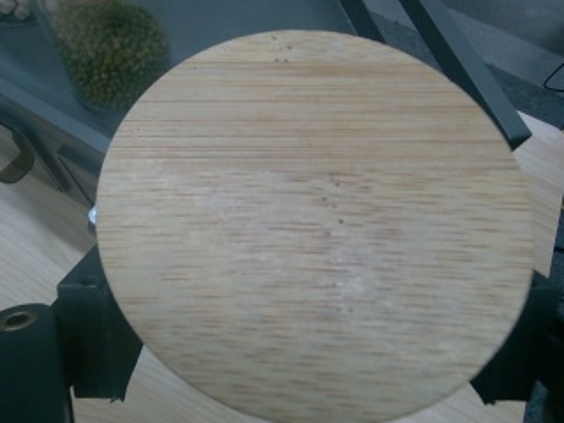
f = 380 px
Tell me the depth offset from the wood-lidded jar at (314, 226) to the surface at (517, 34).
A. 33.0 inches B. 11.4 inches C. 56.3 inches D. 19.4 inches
C
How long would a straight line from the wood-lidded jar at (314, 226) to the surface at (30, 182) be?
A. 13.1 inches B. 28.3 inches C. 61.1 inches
A
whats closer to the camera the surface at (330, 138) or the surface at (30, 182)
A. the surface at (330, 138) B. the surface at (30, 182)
A
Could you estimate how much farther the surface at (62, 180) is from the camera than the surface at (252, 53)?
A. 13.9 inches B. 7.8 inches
B
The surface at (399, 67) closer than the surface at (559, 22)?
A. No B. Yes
B
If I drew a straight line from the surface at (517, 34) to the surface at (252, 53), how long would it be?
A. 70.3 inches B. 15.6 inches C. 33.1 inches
A
